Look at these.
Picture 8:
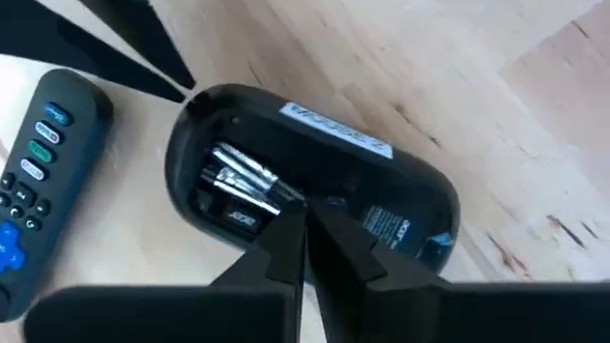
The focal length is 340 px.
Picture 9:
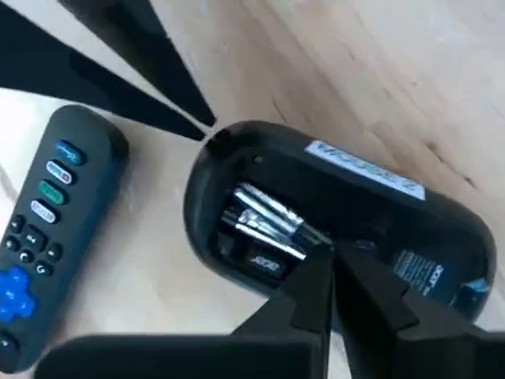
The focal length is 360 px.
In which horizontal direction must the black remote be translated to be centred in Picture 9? Right
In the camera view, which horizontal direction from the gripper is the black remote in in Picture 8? Left
